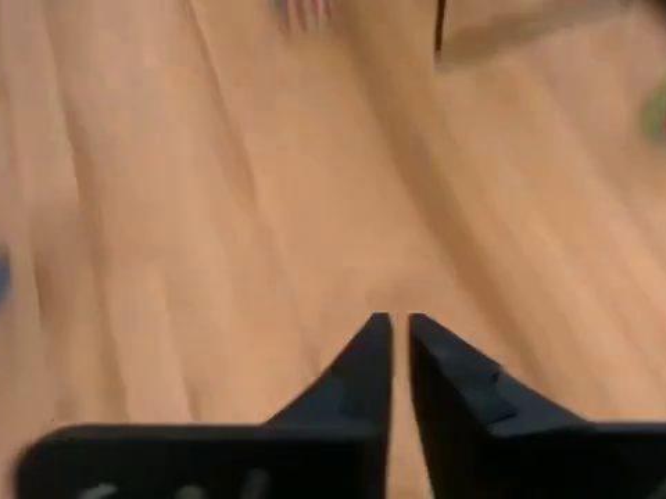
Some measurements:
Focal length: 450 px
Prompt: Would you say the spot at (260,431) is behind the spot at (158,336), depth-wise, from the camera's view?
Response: nope

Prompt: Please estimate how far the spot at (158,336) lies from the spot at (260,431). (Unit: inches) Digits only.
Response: 12.8

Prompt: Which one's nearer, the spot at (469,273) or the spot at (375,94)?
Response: spot at (469,273)

